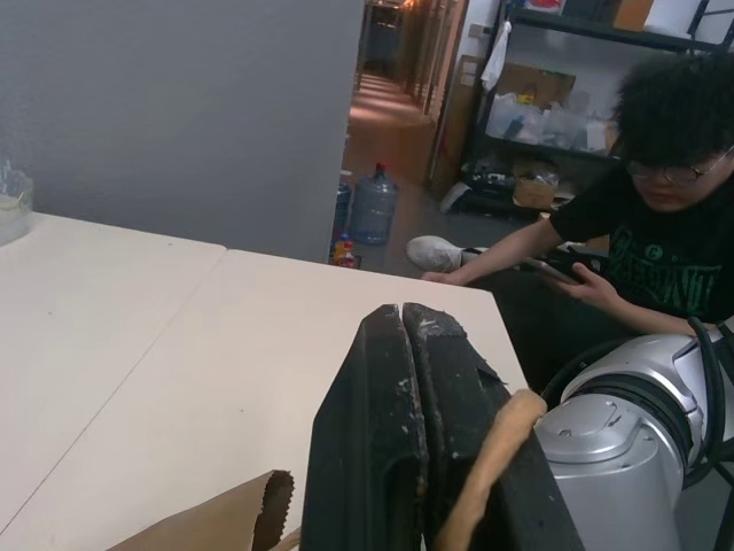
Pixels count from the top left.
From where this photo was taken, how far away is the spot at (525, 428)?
~0.061 meters

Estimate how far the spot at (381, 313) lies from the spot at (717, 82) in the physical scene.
~0.883 meters

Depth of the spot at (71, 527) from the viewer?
~0.278 meters

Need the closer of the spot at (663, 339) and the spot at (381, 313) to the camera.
The spot at (381, 313)

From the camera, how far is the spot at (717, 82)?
~0.704 meters

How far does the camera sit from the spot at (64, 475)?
~0.307 meters

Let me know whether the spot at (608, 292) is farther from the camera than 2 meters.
No

